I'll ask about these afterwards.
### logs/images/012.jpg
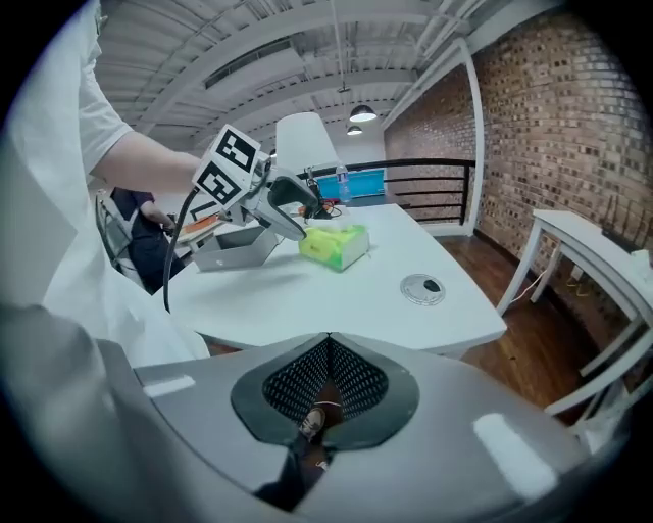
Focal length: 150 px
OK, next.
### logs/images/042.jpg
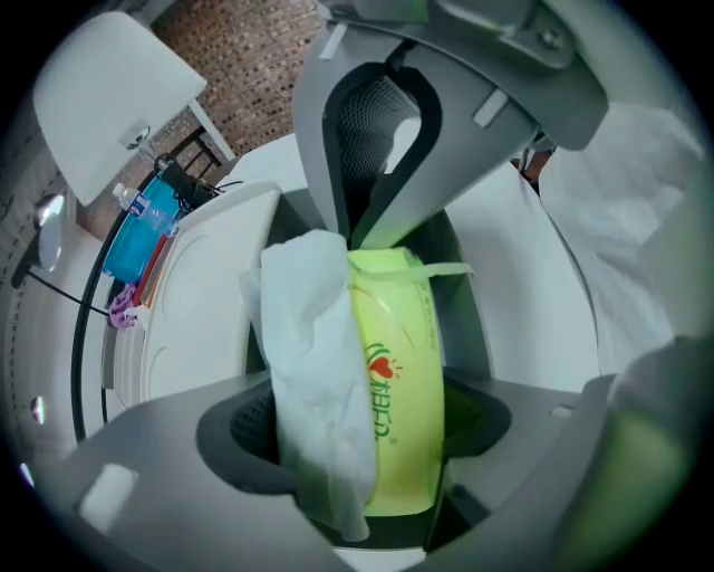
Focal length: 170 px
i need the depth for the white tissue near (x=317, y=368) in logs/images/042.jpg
around 7.0cm
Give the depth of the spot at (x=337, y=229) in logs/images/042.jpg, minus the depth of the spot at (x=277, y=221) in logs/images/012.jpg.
-13.7cm
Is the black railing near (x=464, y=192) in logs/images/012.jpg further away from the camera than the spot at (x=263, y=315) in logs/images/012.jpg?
yes
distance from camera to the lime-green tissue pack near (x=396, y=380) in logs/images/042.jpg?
around 7.3cm
